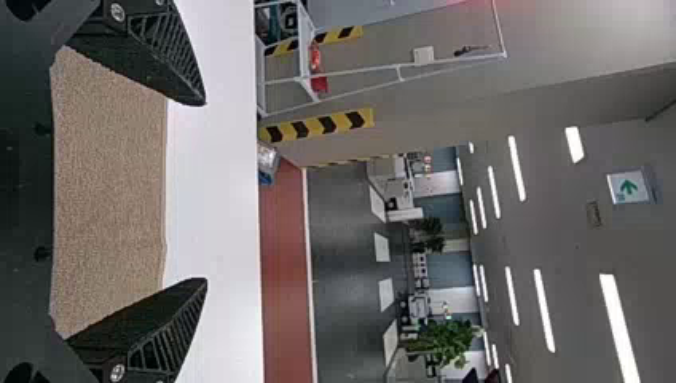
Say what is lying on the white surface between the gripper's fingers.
A tan, textured cloth is lying on the white surface.
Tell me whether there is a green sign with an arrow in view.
Yes, there is.
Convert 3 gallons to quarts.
12 quarts
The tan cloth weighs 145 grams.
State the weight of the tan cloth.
The tan cloth weighs 145 grams.
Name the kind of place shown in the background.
An indoor office or workspace
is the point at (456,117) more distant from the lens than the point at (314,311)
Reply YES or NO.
NO
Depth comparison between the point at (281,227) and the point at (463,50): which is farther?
The more distant is the point at (281,227).
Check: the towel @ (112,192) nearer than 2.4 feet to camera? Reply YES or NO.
YES
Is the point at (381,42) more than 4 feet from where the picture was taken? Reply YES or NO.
YES
